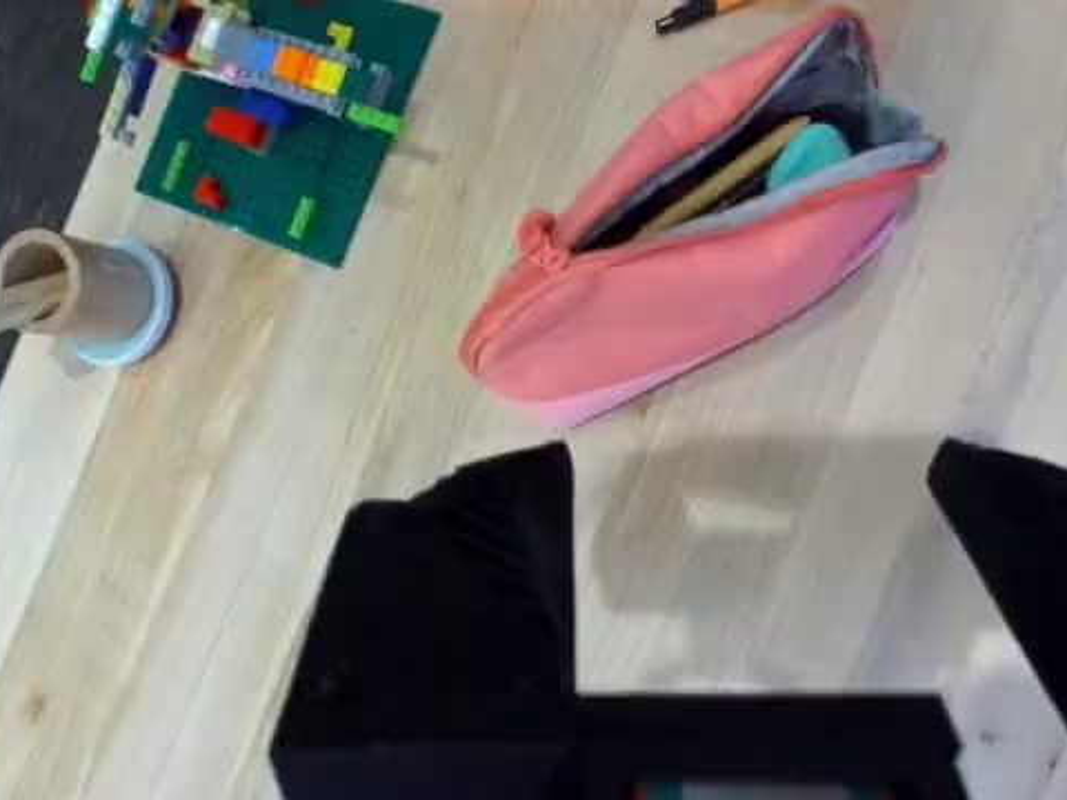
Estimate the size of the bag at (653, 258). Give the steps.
True size: about 21.9 cm
Edge pixels: (476, 377), (887, 103)
Size in pixels = sqrt((887 - 476)^2 + (377 - 103)^2) = 494 px
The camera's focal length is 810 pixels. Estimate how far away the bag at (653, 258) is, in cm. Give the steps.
Distance from the camera = focal length * true size / size in pixels = 810 * 21.9 / 494 = 35.9 cm
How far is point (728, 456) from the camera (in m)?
0.41
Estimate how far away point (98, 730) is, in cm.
48.5
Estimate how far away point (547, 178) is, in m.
0.45
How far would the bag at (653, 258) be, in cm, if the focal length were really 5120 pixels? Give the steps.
Distance from the camera = focal length * true size / size in pixels = 5120 * 21.9 / 494 = 227.0 cm
